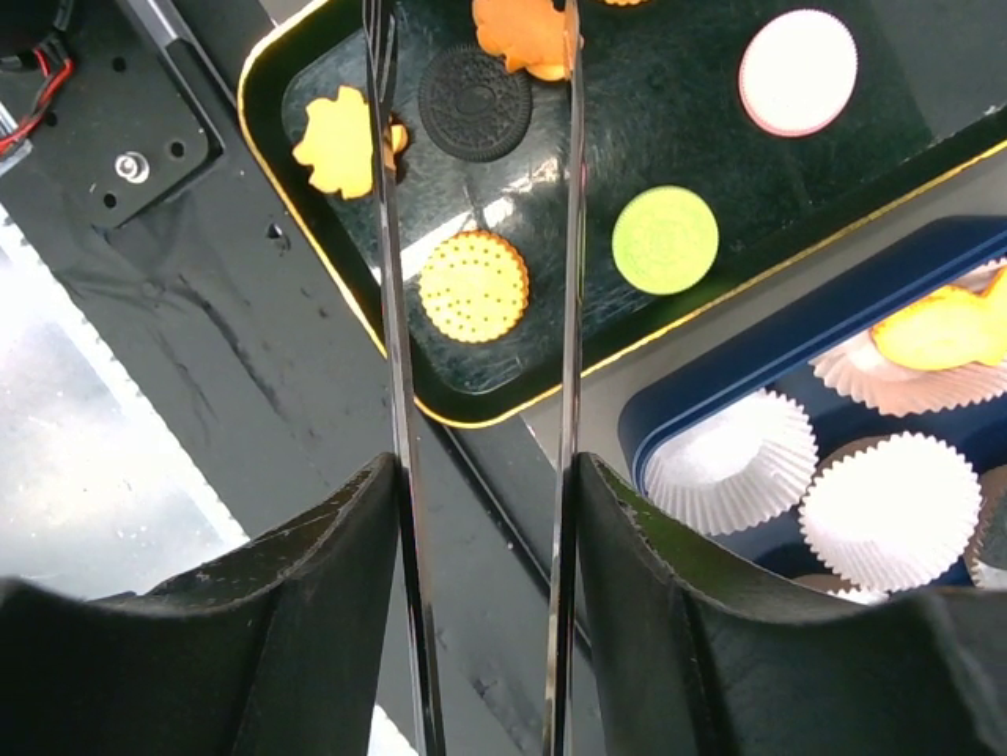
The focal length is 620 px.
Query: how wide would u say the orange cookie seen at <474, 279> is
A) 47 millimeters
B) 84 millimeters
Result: A) 47 millimeters
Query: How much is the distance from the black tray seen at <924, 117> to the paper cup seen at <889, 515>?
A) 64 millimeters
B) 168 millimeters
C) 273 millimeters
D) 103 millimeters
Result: B) 168 millimeters
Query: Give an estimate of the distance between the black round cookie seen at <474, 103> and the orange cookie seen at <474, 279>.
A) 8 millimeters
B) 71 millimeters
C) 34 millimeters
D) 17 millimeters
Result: B) 71 millimeters
